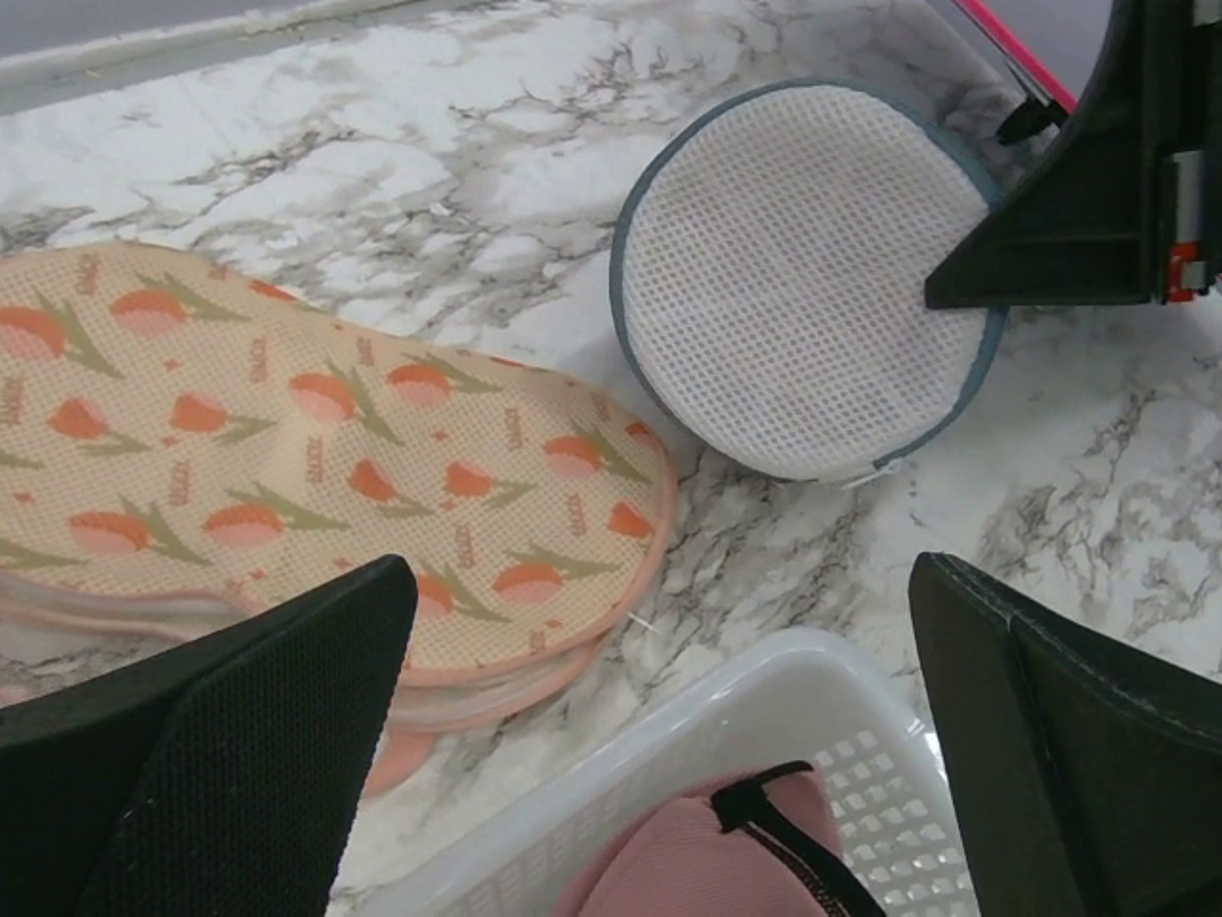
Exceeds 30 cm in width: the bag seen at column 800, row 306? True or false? False
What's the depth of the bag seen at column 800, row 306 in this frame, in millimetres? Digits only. 348
